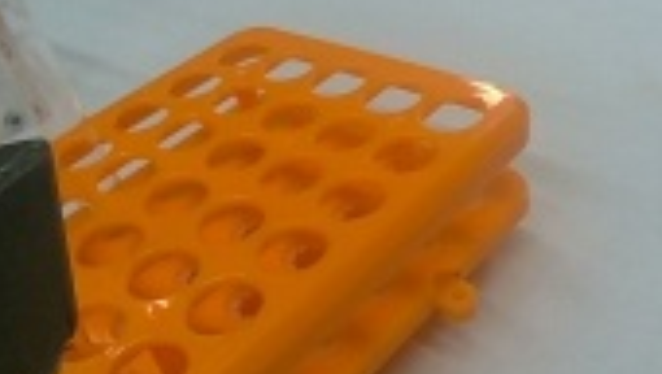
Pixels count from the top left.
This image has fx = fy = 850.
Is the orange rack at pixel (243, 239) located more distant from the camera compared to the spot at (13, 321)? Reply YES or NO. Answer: YES.
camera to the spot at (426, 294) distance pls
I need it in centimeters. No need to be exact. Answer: Its depth is about 23 centimeters.
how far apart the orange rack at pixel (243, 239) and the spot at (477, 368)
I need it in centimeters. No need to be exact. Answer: ~7 centimeters
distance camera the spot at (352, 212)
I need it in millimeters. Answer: The depth is 226 millimeters.
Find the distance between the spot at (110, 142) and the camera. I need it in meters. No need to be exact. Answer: Estimated at 0.27 meters.
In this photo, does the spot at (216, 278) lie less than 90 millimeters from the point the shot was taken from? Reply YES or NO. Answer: NO.
